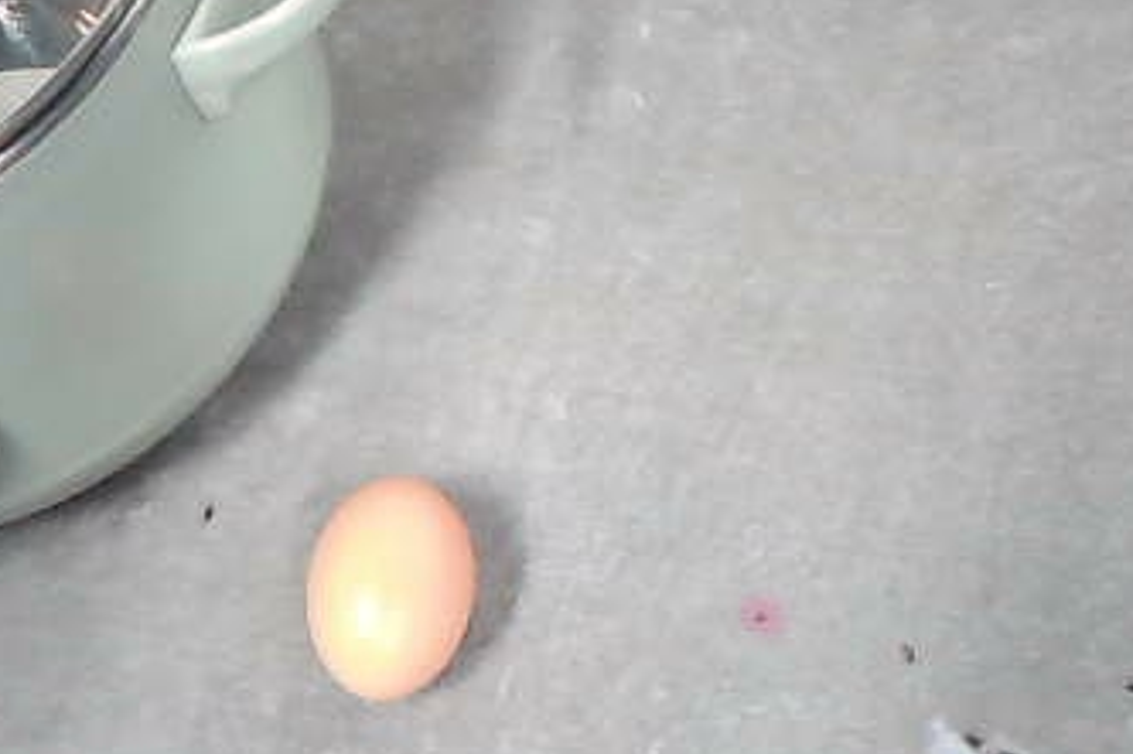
the egg at (394, 574) width across: 0.042 m
distance from camera to the egg at (394, 574): 0.382 m
